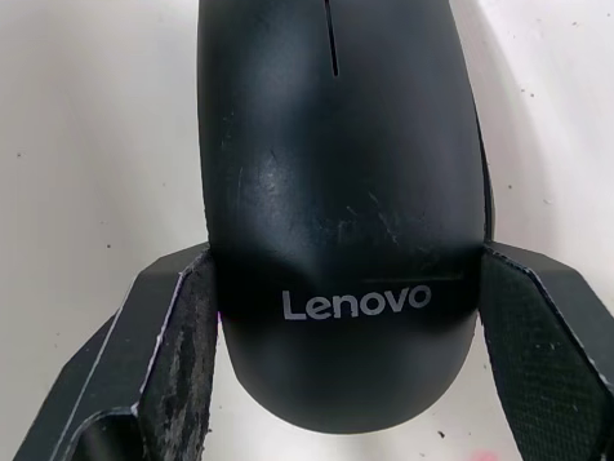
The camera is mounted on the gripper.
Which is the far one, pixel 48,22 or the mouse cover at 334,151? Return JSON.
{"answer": "pixel 48,22"}

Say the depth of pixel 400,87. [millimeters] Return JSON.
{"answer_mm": 90}

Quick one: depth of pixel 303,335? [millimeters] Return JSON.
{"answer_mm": 87}

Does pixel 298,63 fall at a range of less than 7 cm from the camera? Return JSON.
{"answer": false}

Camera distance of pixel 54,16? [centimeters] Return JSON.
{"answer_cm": 13.1}

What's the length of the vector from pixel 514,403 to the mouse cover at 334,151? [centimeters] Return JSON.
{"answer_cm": 5.0}

